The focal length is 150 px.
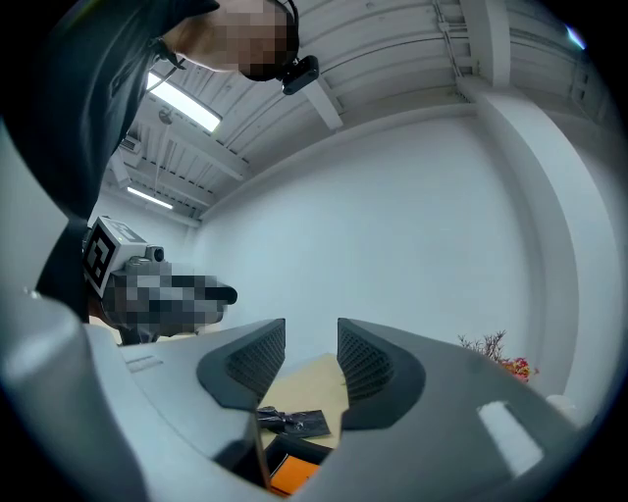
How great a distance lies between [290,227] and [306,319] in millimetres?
813

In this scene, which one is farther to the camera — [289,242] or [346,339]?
[289,242]

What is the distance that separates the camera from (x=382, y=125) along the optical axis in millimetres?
1002

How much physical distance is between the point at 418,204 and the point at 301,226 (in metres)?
0.92

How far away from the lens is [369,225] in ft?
3.10

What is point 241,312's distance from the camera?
150.8 centimetres

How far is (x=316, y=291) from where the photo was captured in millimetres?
1052

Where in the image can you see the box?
[295,450]

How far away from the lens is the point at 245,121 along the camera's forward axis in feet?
4.64

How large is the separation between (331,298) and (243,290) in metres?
1.10

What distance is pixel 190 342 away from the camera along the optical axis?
0.05m

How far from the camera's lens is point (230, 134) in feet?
5.24

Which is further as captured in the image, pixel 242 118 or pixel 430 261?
pixel 242 118

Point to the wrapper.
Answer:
[295, 423]

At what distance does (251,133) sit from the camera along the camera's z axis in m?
1.61

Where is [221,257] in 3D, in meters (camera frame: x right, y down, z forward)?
(-1.447, 0.135, 2.146)

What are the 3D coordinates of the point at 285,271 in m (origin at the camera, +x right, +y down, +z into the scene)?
(-0.239, 0.196, 1.284)

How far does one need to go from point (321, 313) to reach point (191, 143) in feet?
8.28

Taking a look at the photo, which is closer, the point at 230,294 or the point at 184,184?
the point at 230,294
